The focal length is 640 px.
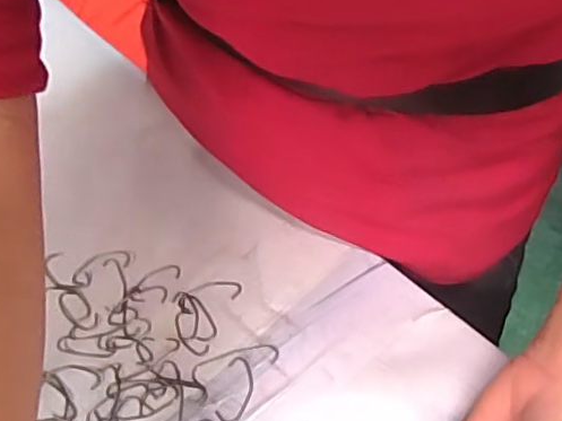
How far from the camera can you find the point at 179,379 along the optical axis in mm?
361

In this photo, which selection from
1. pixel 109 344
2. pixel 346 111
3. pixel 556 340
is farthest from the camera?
pixel 109 344

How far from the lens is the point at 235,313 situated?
38.2cm

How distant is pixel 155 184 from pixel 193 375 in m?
0.146

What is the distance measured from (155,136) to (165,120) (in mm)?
15

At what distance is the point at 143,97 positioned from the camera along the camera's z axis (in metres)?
0.494

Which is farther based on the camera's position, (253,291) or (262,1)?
(253,291)

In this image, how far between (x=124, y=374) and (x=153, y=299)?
48mm

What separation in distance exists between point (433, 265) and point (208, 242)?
0.477 ft

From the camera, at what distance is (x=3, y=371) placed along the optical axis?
0.234 metres

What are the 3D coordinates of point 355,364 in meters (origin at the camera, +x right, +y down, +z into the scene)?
(0.042, 0.087, 0.353)

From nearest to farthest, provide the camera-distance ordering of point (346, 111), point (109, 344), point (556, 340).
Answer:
1. point (556, 340)
2. point (346, 111)
3. point (109, 344)

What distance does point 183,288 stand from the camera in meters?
0.398

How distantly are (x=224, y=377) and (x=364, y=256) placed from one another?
11.3 cm

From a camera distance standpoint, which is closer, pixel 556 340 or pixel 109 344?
pixel 556 340

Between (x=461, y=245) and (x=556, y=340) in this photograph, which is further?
(x=461, y=245)

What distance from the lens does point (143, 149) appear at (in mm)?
465

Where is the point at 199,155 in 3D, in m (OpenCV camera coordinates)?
(-0.056, -0.037, 0.461)

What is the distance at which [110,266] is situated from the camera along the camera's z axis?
0.411m

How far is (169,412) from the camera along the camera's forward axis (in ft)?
1.152

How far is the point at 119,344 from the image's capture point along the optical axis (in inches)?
15.02

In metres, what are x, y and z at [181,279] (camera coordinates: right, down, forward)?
(-0.061, 0.044, 0.402)

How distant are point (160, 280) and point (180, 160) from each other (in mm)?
97
